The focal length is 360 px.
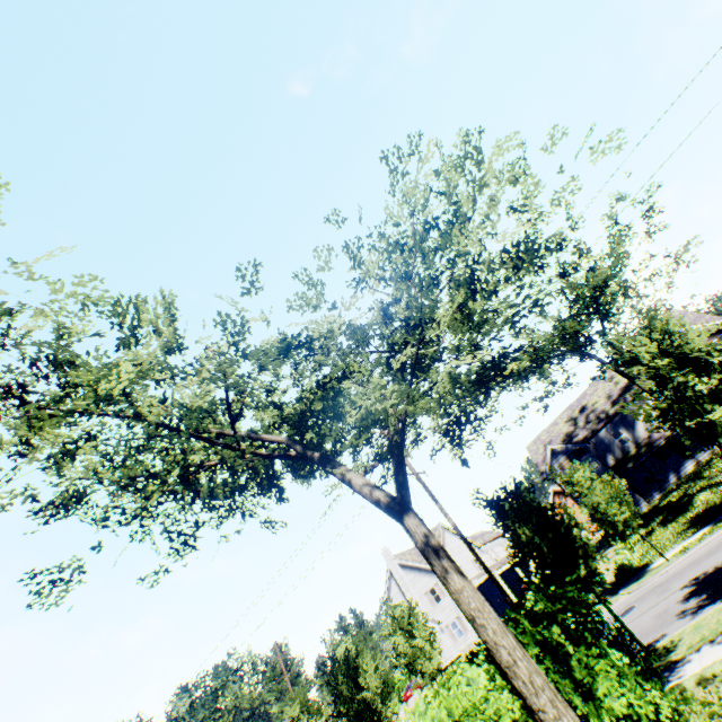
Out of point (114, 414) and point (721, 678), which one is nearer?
point (114, 414)

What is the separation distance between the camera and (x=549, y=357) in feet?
105

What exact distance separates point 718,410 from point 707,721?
22.8 ft

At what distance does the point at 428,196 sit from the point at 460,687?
11164mm

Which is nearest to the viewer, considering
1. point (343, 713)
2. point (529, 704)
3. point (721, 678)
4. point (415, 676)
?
point (529, 704)

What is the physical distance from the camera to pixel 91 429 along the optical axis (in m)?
10.9

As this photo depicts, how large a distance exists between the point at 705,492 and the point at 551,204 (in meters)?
26.4

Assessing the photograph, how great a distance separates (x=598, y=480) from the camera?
69.4 ft

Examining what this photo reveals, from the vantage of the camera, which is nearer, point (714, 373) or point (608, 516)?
point (714, 373)

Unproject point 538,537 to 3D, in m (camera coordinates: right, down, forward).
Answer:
(6.06, 6.02, 12.30)

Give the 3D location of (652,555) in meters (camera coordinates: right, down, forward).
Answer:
(17.51, 11.68, 21.67)

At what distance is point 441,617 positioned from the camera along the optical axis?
38656 mm

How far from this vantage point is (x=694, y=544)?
17844 millimetres

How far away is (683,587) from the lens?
1434cm

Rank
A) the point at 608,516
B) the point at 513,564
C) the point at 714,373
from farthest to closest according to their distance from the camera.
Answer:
the point at 608,516 → the point at 513,564 → the point at 714,373

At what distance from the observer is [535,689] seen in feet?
16.9

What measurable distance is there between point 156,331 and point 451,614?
4369 centimetres

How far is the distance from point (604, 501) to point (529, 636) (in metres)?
17.2

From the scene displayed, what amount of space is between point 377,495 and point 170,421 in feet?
16.1

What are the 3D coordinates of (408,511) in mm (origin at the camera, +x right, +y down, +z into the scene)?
(952, 2990, 7168)

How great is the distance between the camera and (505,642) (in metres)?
5.55

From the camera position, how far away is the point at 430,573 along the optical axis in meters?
40.3

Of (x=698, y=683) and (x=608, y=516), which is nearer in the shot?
(x=698, y=683)
